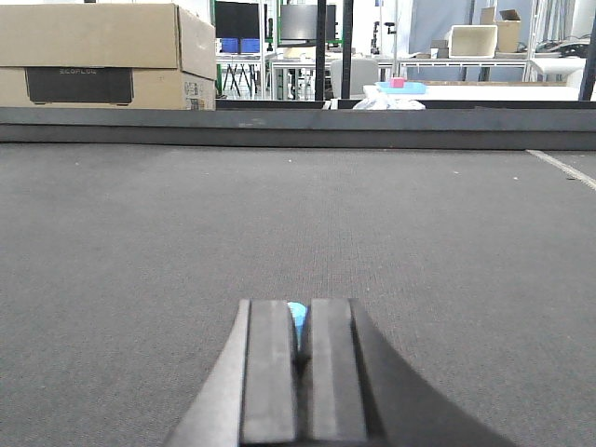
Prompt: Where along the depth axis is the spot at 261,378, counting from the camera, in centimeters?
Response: 9 centimeters

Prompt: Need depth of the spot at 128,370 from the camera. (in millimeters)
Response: 334 millimeters

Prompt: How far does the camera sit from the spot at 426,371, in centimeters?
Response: 33 centimeters

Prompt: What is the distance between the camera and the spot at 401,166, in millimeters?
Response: 839 millimeters

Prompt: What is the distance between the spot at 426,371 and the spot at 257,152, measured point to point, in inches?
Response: 27 inches

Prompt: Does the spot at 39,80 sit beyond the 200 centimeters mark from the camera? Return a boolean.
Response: False

